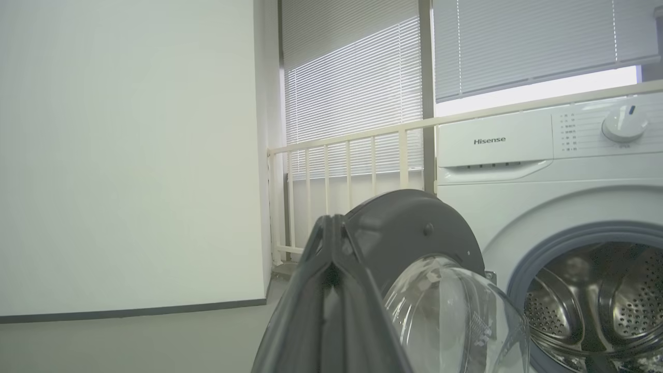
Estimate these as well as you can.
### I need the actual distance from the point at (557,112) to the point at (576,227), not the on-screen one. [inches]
7.9

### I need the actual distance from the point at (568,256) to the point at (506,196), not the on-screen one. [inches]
5.5

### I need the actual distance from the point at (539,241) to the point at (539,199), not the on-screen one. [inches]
3.0

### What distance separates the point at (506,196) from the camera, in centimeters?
46.7

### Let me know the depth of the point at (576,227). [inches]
16.1

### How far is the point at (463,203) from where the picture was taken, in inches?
20.1

